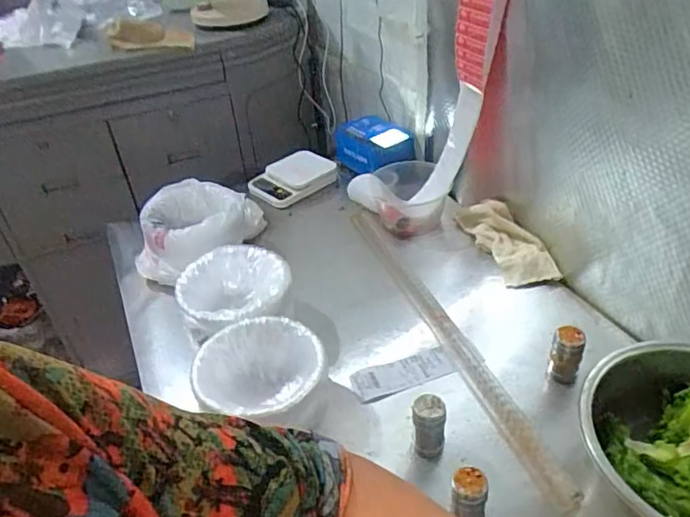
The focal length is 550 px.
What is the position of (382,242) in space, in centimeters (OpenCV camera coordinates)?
(7.7, -3.3, 113.2)

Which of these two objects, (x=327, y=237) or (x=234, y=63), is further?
(x=234, y=63)

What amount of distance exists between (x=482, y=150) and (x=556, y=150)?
0.613 feet

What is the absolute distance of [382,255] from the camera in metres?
1.109

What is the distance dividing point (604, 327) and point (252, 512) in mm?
752

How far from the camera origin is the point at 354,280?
107.7cm

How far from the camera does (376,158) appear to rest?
1.374m

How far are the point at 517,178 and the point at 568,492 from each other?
0.586 metres

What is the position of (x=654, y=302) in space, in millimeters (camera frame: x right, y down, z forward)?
(461, 66, 812)

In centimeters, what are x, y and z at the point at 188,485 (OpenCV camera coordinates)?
(-7.9, 11.5, 27.6)

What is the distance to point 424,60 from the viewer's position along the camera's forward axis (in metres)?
1.275

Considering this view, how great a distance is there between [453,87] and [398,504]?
997mm

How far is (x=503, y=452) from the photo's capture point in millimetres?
716

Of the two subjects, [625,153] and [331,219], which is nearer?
[625,153]

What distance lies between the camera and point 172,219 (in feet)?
3.789

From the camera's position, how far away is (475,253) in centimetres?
104.2

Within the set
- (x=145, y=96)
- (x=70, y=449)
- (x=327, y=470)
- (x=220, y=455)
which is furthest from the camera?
(x=145, y=96)

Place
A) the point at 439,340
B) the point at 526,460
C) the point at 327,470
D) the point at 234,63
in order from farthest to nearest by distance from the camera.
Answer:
the point at 234,63, the point at 439,340, the point at 526,460, the point at 327,470

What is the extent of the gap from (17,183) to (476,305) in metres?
1.314

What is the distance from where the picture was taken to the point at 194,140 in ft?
5.142

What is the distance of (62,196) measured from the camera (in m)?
1.566

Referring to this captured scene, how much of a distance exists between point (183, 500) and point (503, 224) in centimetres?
88.6
